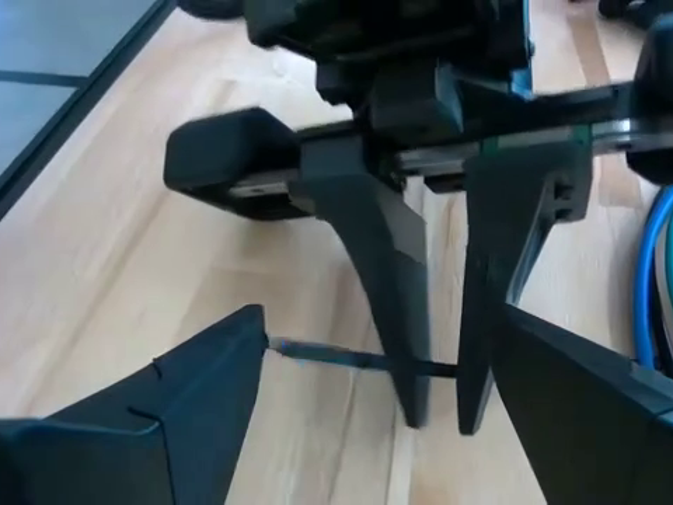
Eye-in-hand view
Q1. the depth at pixel (x=103, y=299)?
A1. 184 millimeters

Q2. In this picture, how far from the camera is pixel (x=534, y=359)?
A2. 83 millimeters

Q3. So how far is pixel (x=103, y=299) from pixel (x=467, y=145)?
A3. 151 millimeters

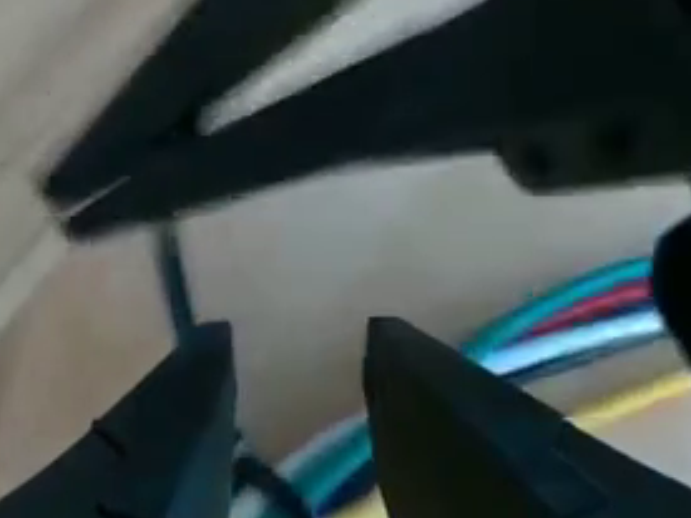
Q4. the depth at pixel (x=400, y=441)?
A4. 91 millimeters

Q5. In this picture, how far from the camera is pixel (x=86, y=257)?
A5. 157 millimeters

Q6. So how far is pixel (x=468, y=230) from pixel (x=400, y=441)?
A6. 105 millimeters

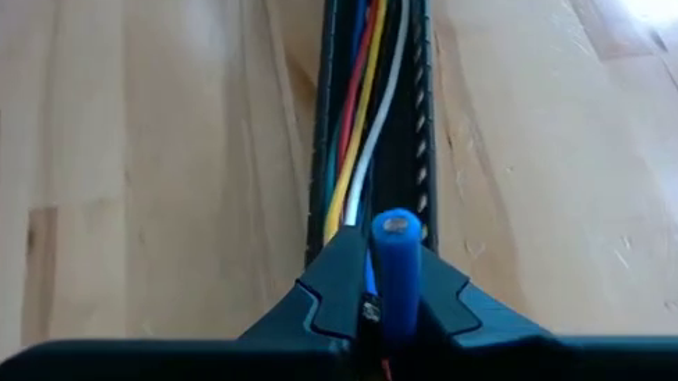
Q7. the depth at pixel (x=488, y=266)?
A7. 214 millimeters

Q8. In this picture, how far from the camera is pixel (x=641, y=280)?
A8. 216 millimeters

Q9. So how far is pixel (x=471, y=335) from pixel (x=641, y=280)?
A9. 204 millimeters

